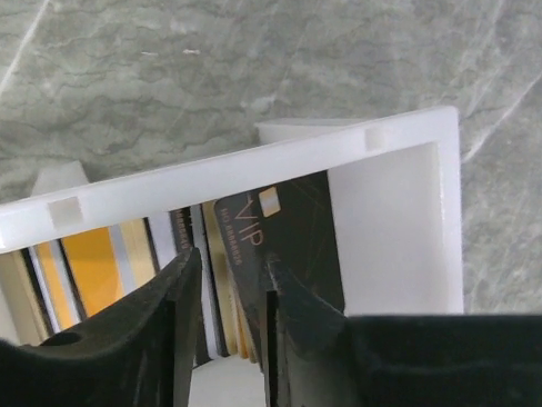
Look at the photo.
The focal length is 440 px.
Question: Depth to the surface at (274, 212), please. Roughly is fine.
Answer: 186 millimeters

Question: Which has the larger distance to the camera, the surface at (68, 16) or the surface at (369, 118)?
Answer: the surface at (369, 118)

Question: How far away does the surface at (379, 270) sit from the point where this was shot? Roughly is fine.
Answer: 182 millimeters

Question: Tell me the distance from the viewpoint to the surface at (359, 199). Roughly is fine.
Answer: 185 millimeters

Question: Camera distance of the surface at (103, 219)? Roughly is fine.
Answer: 104 millimeters

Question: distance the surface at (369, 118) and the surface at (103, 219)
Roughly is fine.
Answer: 160 millimeters

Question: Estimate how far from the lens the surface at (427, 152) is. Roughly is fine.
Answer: 150 millimeters

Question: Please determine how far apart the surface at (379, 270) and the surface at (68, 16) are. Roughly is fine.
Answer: 157 millimeters

